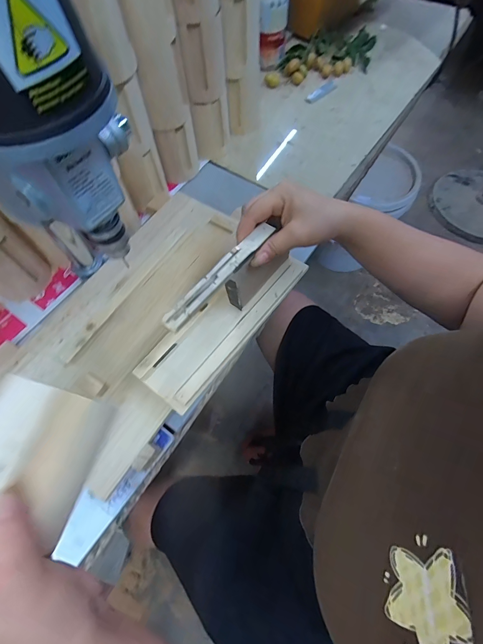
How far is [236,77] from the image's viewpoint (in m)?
0.513

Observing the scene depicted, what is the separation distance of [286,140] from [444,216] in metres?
1.113

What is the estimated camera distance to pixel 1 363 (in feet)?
1.284

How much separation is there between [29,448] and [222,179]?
1.688 ft

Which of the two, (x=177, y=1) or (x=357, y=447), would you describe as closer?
(x=357, y=447)

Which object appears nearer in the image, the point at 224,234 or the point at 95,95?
the point at 95,95

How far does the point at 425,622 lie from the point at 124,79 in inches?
20.79

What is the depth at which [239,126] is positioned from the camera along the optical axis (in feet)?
1.889

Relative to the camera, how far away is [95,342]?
39.7 centimetres

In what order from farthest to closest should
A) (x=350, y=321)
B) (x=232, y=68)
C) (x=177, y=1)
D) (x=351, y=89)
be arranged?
(x=350, y=321), (x=351, y=89), (x=232, y=68), (x=177, y=1)

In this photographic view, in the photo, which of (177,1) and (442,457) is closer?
(442,457)

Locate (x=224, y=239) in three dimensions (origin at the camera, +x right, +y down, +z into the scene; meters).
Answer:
(-0.025, -0.121, 0.463)

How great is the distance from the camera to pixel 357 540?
0.194m

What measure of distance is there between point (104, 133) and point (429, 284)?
1.099 feet

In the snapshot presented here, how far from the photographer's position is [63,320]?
16.24 inches

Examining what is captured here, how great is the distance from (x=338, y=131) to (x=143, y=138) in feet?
1.236

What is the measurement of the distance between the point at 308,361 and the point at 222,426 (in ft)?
2.017

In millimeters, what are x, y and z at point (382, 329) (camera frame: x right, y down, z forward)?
(513, 27, 1146)

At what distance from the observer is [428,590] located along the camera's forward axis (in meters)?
0.153

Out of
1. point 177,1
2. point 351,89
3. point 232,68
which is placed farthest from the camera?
point 351,89

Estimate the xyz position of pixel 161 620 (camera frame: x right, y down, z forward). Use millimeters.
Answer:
(-208, 773, 815)

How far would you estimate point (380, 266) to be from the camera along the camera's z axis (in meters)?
0.338

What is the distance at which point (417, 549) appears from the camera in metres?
0.166
